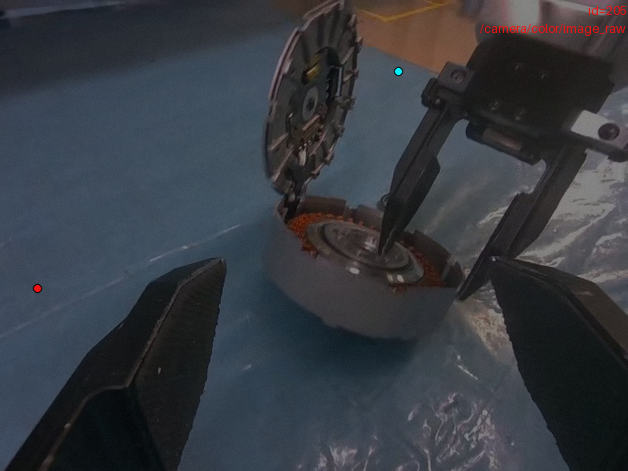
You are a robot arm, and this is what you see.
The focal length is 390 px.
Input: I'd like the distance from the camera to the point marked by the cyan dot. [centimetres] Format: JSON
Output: {"result_cm": 42.5}
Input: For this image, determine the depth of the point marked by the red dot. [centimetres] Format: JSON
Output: {"result_cm": 19.5}
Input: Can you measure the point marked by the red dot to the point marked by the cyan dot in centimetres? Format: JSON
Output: {"result_cm": 38.8}
